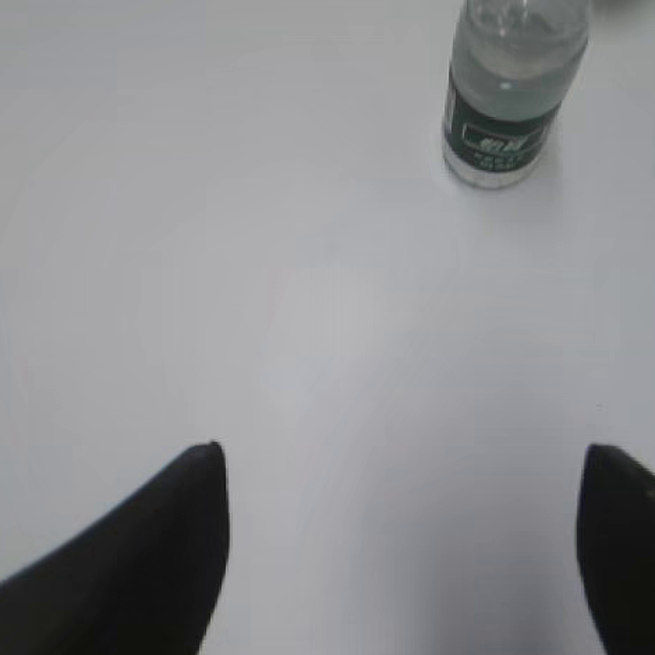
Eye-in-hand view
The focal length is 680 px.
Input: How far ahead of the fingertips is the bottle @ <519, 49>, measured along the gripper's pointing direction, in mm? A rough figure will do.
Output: 216
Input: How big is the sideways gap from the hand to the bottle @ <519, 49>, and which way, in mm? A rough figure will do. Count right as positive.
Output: +53
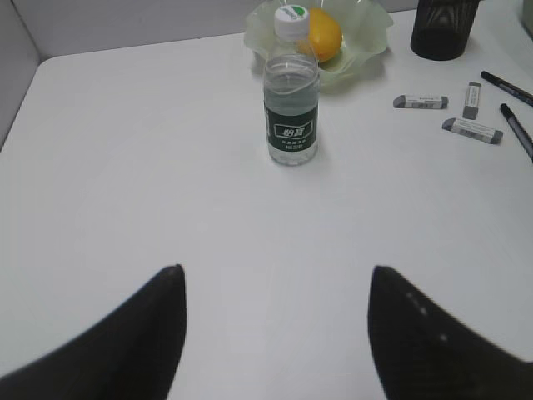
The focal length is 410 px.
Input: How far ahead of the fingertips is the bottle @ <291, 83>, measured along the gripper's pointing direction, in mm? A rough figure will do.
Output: 313
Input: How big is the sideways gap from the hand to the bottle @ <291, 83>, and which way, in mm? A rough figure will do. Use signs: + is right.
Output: +20
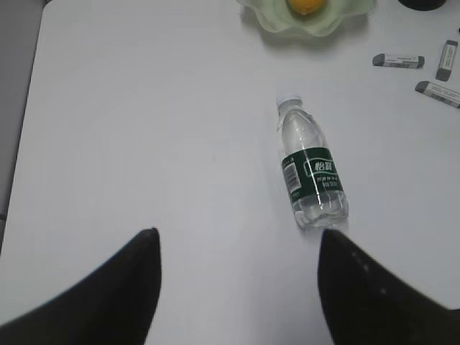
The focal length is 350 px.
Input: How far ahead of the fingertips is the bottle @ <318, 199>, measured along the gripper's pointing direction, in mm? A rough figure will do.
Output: 240
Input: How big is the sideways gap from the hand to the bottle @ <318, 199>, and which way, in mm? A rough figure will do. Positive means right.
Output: +91
